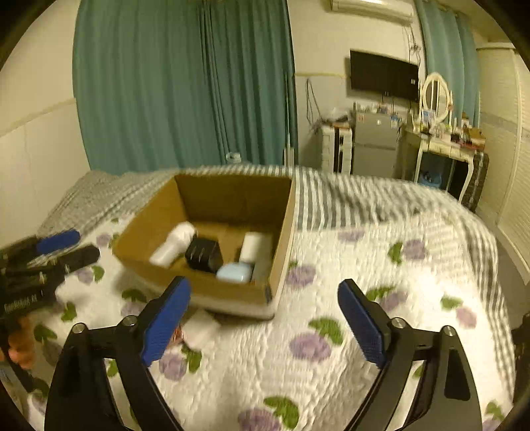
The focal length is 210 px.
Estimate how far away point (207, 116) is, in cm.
192.7
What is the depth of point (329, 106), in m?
1.702
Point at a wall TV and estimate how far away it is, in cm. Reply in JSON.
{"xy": [384, 76], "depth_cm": 131.2}
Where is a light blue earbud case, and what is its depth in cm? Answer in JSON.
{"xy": [235, 272], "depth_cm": 27.6}
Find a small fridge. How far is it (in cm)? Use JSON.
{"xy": [374, 142], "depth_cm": 145.6}
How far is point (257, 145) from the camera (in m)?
2.168
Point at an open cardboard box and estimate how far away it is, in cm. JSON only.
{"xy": [229, 294], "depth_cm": 19.8}
